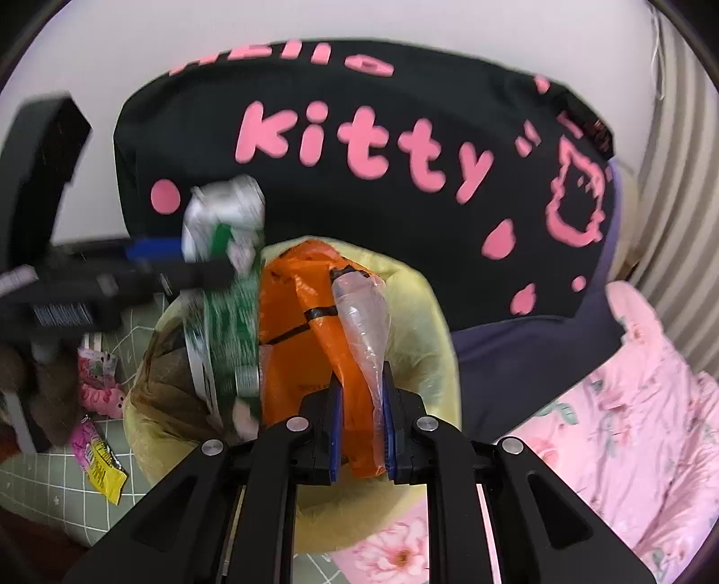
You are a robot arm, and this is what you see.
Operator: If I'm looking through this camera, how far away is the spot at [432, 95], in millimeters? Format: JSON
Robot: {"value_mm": 241}
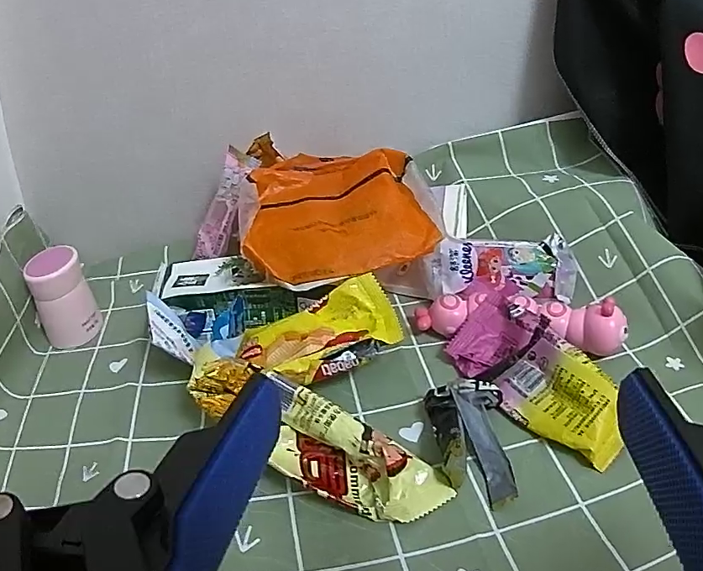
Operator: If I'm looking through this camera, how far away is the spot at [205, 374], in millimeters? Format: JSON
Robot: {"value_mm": 273}
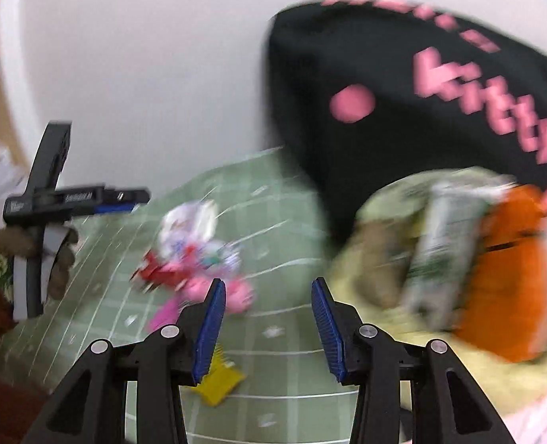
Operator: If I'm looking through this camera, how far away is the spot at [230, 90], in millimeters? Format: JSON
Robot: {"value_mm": 325}
